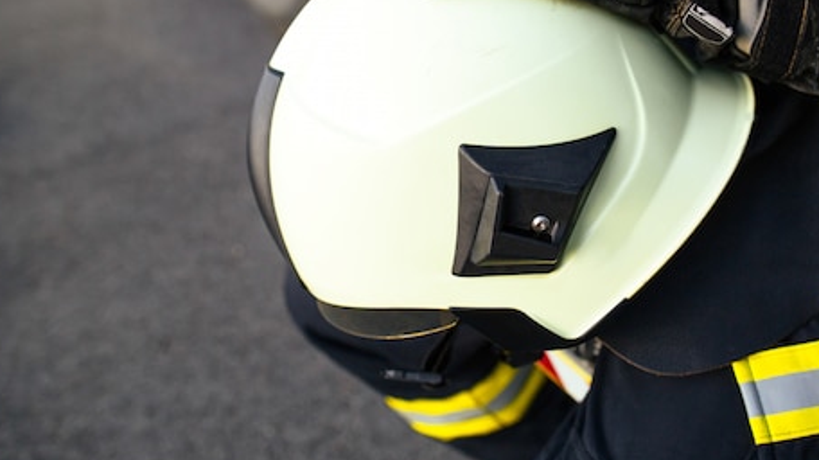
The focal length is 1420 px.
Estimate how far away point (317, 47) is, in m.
0.866
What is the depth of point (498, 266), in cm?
83.1
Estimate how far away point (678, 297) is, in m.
0.862
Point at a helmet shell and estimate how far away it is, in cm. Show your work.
Pixel: (482, 92)
Edge pixels: (252, 132), (740, 153)
Size in the image = √((740 - 252)² + (153 - 132)²) = 488 px
True size ≈ 29.3 cm
Distance from the camera = focal length · true size / size in the image = 1420 · 29.3 / 488 = 85.3 cm
